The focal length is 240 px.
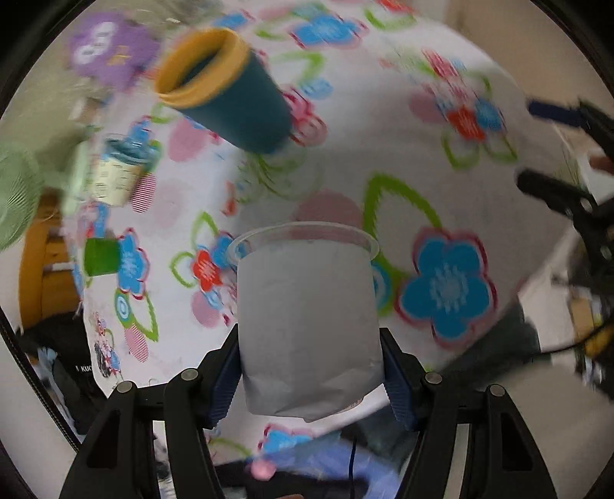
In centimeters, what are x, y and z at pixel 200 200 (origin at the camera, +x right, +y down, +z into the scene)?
(-10.5, -6.5, 20.4)

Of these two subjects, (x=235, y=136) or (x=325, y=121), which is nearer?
(x=235, y=136)

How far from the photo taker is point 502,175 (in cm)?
13.7

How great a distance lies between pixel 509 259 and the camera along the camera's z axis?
141 mm

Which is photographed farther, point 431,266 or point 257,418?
point 257,418

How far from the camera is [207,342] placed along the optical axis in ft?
0.698

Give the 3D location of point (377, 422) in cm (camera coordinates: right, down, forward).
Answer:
(6.4, 14.5, 18.1)

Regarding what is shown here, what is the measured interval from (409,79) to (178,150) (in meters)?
0.246

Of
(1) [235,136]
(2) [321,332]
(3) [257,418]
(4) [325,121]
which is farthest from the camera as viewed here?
(3) [257,418]

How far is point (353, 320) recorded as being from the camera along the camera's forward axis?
3.40 inches

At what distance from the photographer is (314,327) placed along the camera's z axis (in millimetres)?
81

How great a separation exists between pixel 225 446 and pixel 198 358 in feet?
0.436

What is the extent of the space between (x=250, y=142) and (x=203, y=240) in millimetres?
100

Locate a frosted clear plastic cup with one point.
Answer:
(307, 326)

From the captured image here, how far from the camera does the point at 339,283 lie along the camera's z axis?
3.43 inches

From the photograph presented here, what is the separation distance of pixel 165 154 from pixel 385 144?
9.30 inches

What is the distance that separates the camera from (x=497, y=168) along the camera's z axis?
0.137 meters

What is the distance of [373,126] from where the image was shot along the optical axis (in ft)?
0.529
